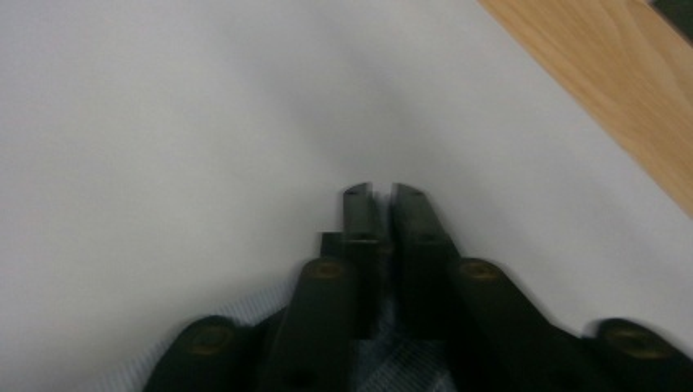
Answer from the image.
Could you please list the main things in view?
A black two-fingered gripper, a bluish-grey piece of fabric, a plain white surface and a tan wood-grained area are in view.
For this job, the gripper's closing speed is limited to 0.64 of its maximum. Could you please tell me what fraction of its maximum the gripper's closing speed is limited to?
0.64 of its maximum
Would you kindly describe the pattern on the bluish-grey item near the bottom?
It has fine, light and dark stripes.
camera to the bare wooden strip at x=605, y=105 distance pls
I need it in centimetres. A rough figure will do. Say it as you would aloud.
seventeen centimetres
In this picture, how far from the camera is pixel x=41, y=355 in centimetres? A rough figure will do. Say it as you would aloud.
eight centimetres
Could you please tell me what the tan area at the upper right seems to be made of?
Wood, or a wood-look material
